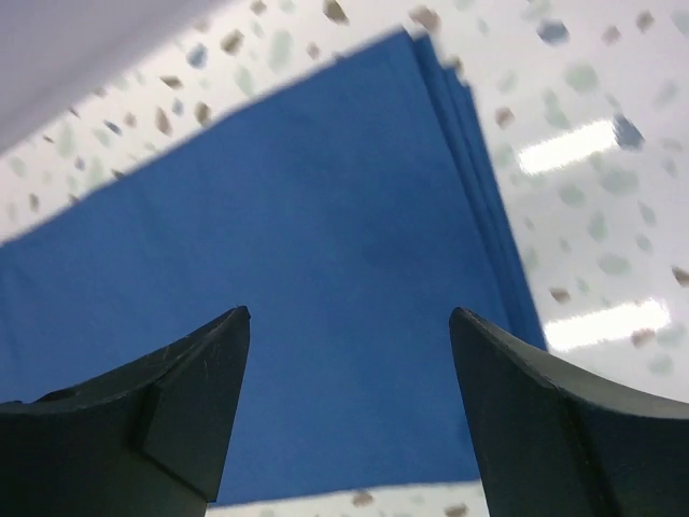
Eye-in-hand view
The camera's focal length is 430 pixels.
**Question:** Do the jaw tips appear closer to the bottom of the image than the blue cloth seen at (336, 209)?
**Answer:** yes

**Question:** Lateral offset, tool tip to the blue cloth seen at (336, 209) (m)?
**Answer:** 0.011 m to the left

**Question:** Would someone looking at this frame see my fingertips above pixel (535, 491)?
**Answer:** yes

